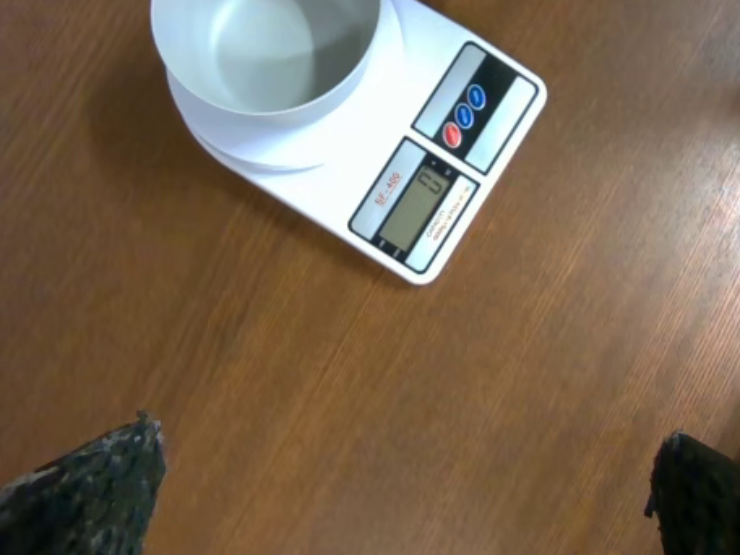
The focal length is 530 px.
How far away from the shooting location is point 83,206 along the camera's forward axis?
366mm

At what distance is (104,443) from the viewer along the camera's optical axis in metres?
0.085

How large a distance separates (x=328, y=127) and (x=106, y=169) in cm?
16.3

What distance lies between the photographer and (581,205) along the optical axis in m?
0.329

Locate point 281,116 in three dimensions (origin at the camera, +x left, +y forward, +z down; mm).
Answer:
(45, 274, -83)

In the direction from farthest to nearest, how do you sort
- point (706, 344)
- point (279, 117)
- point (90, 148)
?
1. point (90, 148)
2. point (706, 344)
3. point (279, 117)

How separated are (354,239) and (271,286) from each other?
6.6 centimetres

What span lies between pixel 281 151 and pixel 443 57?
4.62 inches

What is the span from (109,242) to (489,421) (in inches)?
10.70

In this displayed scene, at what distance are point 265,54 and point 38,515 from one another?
0.978 feet

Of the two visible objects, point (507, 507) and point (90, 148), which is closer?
point (507, 507)

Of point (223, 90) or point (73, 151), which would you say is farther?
point (73, 151)

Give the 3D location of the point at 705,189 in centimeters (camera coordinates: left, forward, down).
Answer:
(-21.7, 32.1, -5.7)

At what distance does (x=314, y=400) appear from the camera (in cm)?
33.5

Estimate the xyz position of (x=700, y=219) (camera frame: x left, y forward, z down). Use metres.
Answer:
(-0.212, 0.319, -0.037)

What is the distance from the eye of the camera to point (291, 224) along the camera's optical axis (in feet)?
1.144

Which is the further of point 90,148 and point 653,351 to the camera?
point 90,148

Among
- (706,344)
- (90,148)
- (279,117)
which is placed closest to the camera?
(279,117)

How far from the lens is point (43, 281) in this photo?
0.364m

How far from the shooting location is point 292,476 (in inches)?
13.07

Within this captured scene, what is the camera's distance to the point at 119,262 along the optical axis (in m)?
0.359

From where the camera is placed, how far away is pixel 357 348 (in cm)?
33.5

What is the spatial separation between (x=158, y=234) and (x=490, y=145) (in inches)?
8.79
